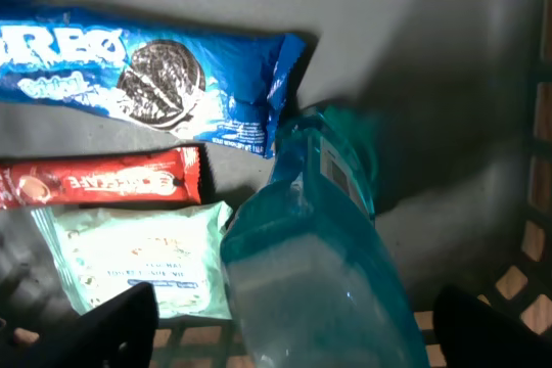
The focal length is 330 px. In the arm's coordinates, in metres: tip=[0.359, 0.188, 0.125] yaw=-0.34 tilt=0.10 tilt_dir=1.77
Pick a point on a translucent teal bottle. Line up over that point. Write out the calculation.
Translucent teal bottle: at (322, 312)
Where the gripper would land: (302, 178)
Gap right in the picture ~ 0.008 m
Gap up in the picture ~ 0.020 m (measured parallel to the ground, though from here the point appears below the landing spot)
Picture right, in the arm's axes = (cos(yaw), sin(yaw)) = (cos(-0.34), sin(-0.34)) = (0.943, -0.333)
Picture up, in the arm's axes = (-sin(yaw), cos(yaw)) = (0.333, 0.943)
Move = gap right * picture right + gap up * picture up = 0.008 * (0.943, -0.333) + 0.020 * (0.333, 0.943) = (0.014, 0.016) m
Goal = tip + move = (0.359, 0.188) + (0.014, 0.016) = (0.373, 0.204) m
Length of the move = sqrt(0.014**2 + 0.016**2) = 0.021 m
Lined up already (within 0.02 m)? 0.021 >= 0.02, so no
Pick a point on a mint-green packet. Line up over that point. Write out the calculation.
Mint-green packet: at (120, 248)
Where the gripper would land: (302, 178)
Gap right in the picture ~ -0.106 m
Gap up in the picture ~ -0.042 m
Picture right, in the arm's axes = (cos(yaw), sin(yaw)) = (cos(-0.34), sin(-0.34)) = (0.943, -0.333)
Picture up, in the arm's axes = (-sin(yaw), cos(yaw)) = (0.333, 0.943)
Move = gap right * picture right + gap up * picture up = -0.106 * (0.943, -0.333) + (-0.042) * (0.333, 0.943) = (-0.114, -0.004) m
Goal = tip + move = (0.359, 0.188) + (-0.114, -0.004) = (0.245, 0.184) m
Length of the move = sqrt((-0.114)**2 + (-0.004)**2) = 0.114 m
Lined up already (within 0.02 m)? 0.114 >= 0.02, so no
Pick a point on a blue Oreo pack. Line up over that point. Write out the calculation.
Blue Oreo pack: at (192, 83)
Where the gripper would land: (302, 178)
Gap right in the picture ~ -0.052 m
Gap up in the picture ~ 0.053 m
Picture right, in the arm's axes = (cos(yaw), sin(yaw)) = (cos(-0.34), sin(-0.34)) = (0.943, -0.333)
Picture up, in the arm's axes = (-sin(yaw), cos(yaw)) = (0.333, 0.943)
Move = gap right * picture right + gap up * picture up = -0.052 * (0.943, -0.333) + 0.053 * (0.333, 0.943) = (-0.031, 0.067) m
Goal = tip + move = (0.359, 0.188) + (-0.031, 0.067) = (0.328, 0.255) m
Length of the move = sqrt((-0.031)**2 + 0.067**2) = 0.074 m
Lined up already (within 0.02 m)? 0.074 >= 0.02, so no
